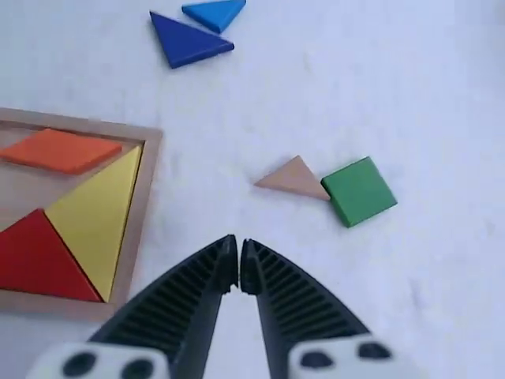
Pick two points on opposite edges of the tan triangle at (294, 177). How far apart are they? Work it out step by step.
Physical span ~ 2.4 cm
Opposite edges: (291, 193), (299, 156)
Span in the image = sqrt((299 - 291)**2 + (193 - 156)**2) = 38 px
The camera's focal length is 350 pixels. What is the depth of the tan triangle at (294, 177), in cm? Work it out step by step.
Depth = focal length * physical span / span in the image = 350 * 2.4 / 38 = 22.1 cm
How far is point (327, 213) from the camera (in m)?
0.226
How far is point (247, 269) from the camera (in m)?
0.114
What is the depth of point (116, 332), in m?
0.082
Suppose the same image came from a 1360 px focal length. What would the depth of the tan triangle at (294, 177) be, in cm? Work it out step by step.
Depth = focal length * physical span / span in the image = 1360 * 2.4 / 38 = 85.9 cm
